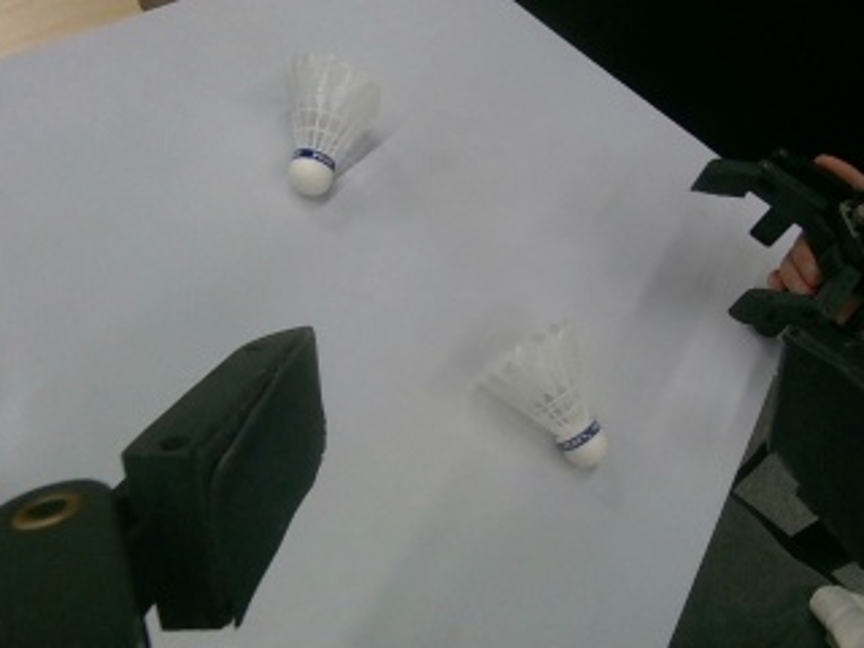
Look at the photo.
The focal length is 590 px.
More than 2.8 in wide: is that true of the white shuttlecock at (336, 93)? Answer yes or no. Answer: No
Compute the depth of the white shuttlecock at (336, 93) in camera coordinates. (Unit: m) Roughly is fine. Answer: 0.35 m
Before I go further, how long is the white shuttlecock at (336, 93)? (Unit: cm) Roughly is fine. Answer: 7 cm
